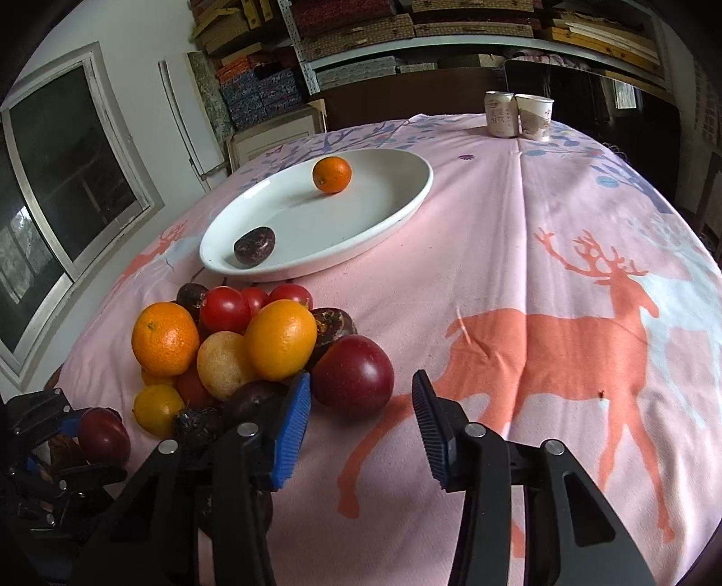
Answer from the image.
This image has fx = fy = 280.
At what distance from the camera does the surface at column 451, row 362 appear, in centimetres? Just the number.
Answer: 13.9
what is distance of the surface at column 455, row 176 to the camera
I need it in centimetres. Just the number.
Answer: 29.8
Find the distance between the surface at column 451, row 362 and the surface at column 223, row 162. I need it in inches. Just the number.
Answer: 70.6
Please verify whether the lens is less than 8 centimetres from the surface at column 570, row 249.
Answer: no
